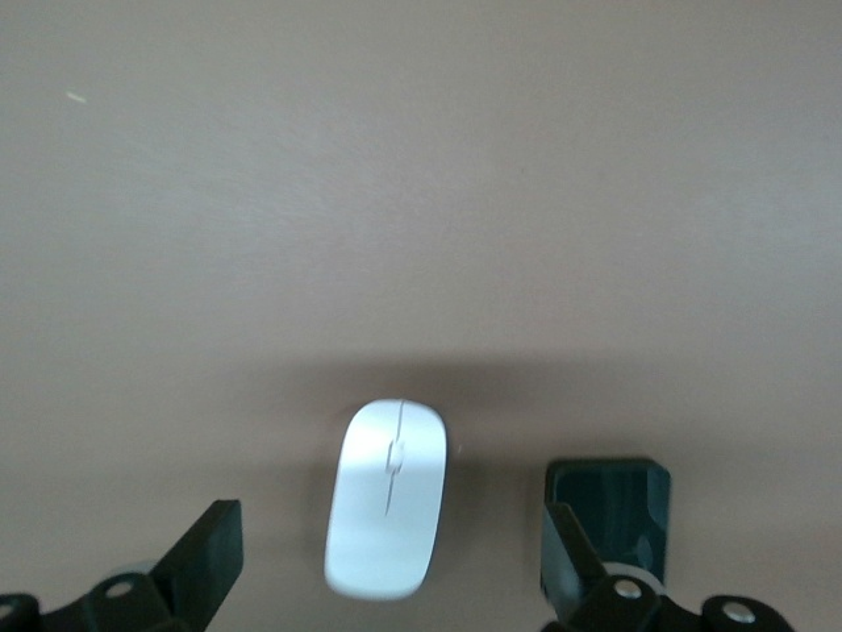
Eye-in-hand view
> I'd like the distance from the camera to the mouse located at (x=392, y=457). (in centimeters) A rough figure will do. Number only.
28
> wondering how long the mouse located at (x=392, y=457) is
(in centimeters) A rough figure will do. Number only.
12
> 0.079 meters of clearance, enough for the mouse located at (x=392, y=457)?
Yes.
